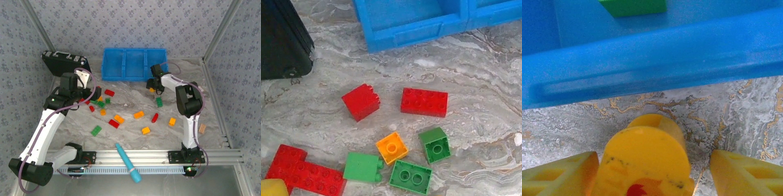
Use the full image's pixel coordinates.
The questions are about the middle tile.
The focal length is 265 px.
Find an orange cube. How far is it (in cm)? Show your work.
Position in the image: (392, 147)
Edge pixels: (385, 137), (398, 158)
Size in the image = √((398 - 385)² + (158 - 137)²) = 25 px
Actual size ≈ 3.2 cm
Distance from the camera = focal length × actual size / size in the image = 265 × 3.2 / 25 = 33.9 cm
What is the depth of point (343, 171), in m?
0.347
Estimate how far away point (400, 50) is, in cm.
42.6
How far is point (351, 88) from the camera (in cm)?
39.7
